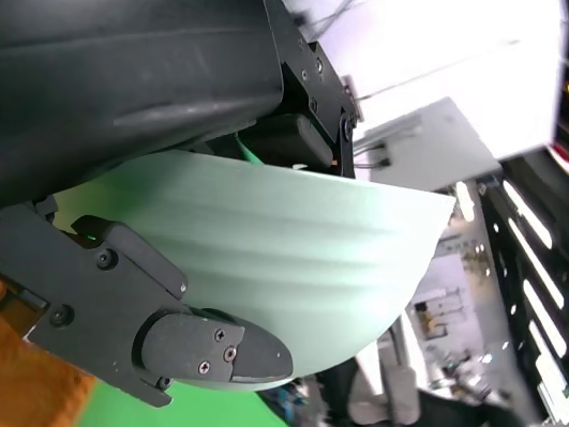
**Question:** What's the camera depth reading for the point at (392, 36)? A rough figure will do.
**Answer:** 6 ft or so.

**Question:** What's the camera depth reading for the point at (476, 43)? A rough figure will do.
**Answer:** 6 ft or so.

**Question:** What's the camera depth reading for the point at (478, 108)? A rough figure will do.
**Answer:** 6 ft or so.

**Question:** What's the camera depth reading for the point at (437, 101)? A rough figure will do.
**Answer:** 5 ft or so.

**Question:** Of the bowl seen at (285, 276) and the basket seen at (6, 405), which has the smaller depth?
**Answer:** The bowl sits closer.

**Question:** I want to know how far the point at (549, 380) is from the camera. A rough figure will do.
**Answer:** 15 ft from the camera.

